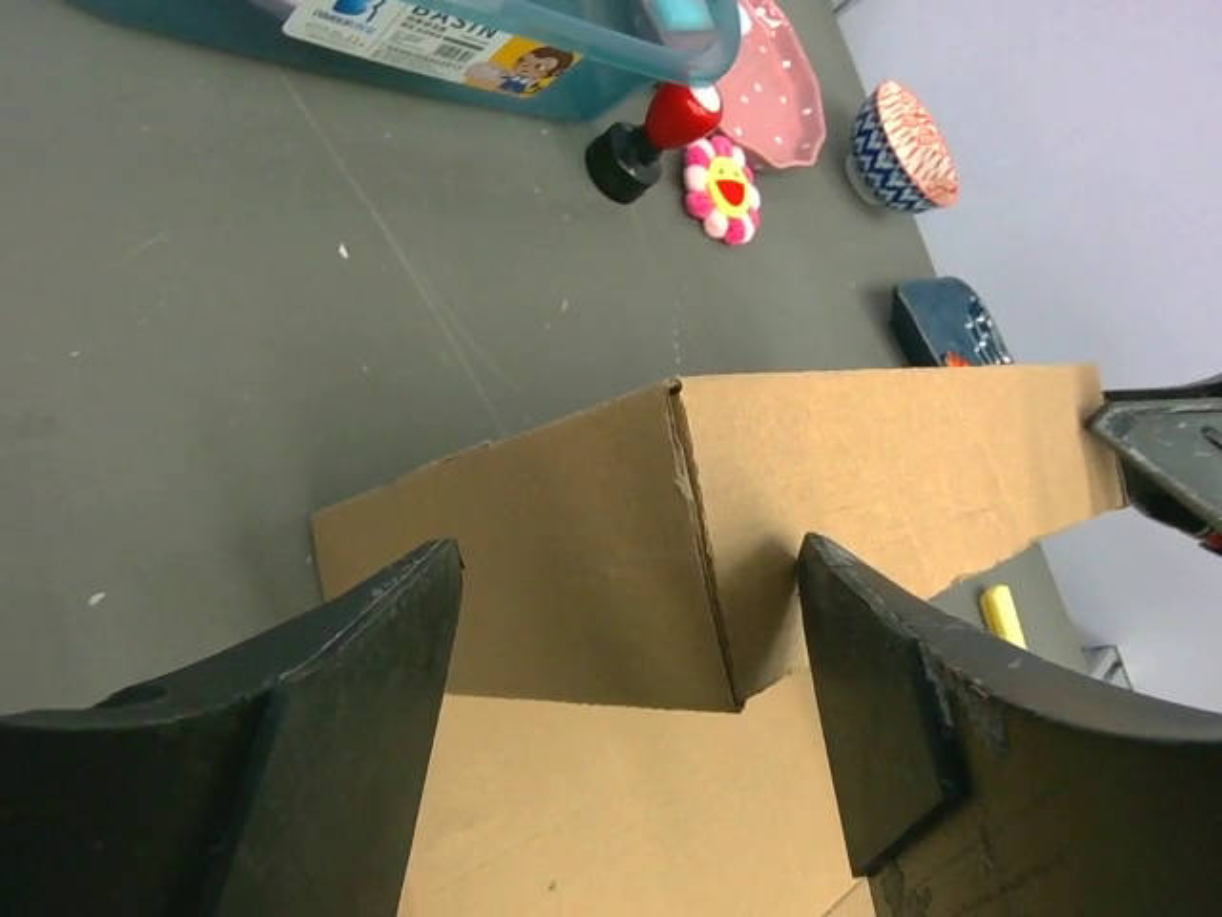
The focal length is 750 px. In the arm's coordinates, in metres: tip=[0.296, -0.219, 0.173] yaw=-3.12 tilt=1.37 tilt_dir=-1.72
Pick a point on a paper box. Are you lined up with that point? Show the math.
Paper box: pixel (631, 533)
Going straight down, the gripper lands at: (625, 555)
Error right in the image: about -0.004 m
Error up in the image: about 0.002 m
Image right, in the arm's axes = (cos(yaw), sin(yaw)) = (cos(-3.12), sin(-3.12)) = (-1.000, -0.022)
Image up, in the arm's axes = (-sin(yaw), cos(yaw)) = (0.022, -1.000)
Move = error right * image right + error up * image up = -0.004 * (-1.000, -0.022) + 0.002 * (0.022, -1.000) = (0.004, -0.002) m
Goal = tip + move = (0.296, -0.219) + (0.004, -0.002) = (0.300, -0.221) m
Distance to move = sqrt(0.004^2 + (-0.002)^2) = 0.004 m
Lined up (within 0.02 m)? 0.004 < 0.02, so yes
